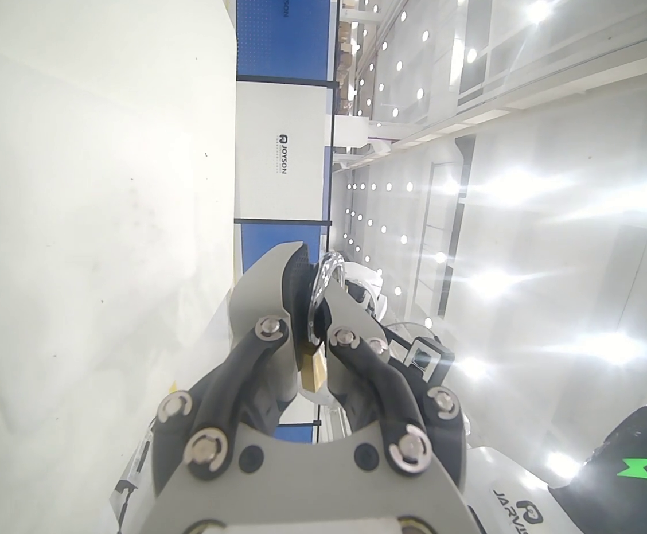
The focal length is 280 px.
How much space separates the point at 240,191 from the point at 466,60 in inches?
161.76

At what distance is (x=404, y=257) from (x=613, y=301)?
373.5cm

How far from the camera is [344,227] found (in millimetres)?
7732

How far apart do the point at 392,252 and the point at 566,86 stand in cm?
421.4

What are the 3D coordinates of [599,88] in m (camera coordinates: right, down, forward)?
(2.752, -1.784, 2.486)

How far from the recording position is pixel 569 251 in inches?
112.21

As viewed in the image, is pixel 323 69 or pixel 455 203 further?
pixel 455 203

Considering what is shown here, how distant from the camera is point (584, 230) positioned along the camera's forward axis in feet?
8.88

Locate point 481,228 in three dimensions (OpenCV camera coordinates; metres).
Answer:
(2.321, -0.564, 4.000)

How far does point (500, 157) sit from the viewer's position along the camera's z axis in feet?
12.12

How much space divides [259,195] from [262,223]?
1.073 feet

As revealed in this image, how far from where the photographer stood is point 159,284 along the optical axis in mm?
312

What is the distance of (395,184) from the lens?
20.884ft

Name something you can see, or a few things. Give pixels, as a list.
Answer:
- shackle (327, 273)

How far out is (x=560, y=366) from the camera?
2892 millimetres

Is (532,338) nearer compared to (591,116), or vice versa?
(591,116)

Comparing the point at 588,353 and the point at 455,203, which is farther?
the point at 455,203

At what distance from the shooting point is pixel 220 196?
0.57m
